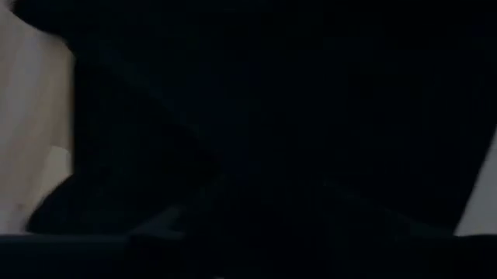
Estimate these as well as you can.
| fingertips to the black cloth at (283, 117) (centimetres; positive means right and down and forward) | (1, -1, 6) |
